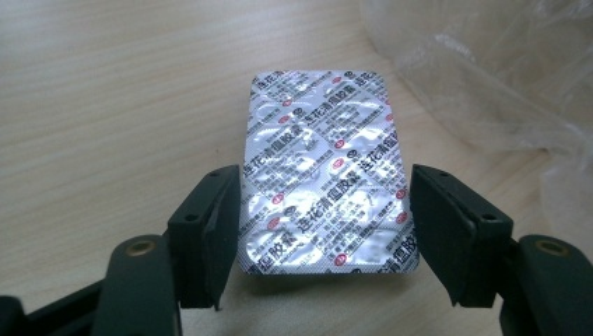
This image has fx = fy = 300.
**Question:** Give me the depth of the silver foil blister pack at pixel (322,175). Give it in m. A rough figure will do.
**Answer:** 0.10 metres

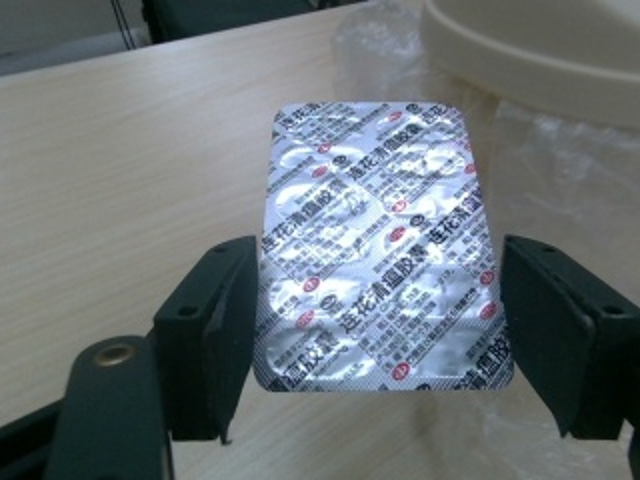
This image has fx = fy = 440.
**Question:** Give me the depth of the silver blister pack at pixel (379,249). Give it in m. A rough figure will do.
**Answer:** 0.10 metres

